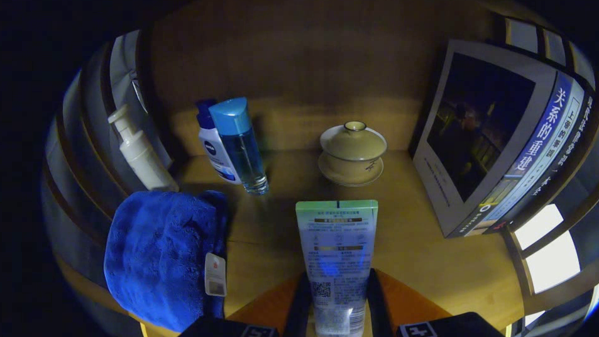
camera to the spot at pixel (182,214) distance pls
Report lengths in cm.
17.4 cm

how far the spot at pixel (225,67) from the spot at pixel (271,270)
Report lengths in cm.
30.6 cm

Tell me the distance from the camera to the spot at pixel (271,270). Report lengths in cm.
19.1 cm

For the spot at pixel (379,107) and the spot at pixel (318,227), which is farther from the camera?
the spot at pixel (379,107)

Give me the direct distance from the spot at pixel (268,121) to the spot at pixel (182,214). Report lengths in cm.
20.6 cm

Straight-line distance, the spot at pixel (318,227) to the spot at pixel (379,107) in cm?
25.2 cm

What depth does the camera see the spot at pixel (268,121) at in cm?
31.8 cm

